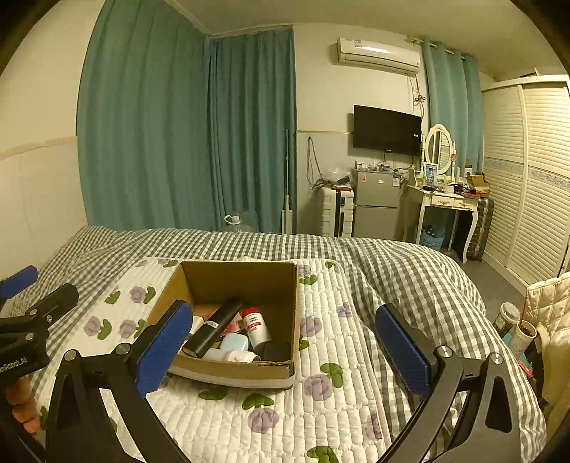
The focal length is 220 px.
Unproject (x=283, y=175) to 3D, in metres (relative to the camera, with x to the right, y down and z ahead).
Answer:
(-0.014, -0.662, 2.231)

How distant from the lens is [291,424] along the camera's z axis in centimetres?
22.0

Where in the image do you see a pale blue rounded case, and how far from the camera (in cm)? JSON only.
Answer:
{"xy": [234, 344], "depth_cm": 33.4}

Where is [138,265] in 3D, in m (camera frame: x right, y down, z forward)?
(-0.396, 0.071, 0.497)

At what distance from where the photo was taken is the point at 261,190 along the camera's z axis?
2.27m

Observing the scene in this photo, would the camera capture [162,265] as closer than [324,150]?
Yes

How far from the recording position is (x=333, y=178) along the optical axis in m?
1.82

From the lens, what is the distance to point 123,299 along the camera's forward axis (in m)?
0.38

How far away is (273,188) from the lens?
2.29m

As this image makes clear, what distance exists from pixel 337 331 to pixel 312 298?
100 mm

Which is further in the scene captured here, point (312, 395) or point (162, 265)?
point (162, 265)

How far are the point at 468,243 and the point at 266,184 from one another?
88.67 inches

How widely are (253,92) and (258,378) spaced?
2.44 metres

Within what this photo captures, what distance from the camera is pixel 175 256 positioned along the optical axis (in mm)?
575

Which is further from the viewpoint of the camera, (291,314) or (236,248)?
(236,248)

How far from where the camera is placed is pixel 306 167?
213.0cm

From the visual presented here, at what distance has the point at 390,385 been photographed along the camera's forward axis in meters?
0.23

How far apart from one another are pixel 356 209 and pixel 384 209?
270 mm
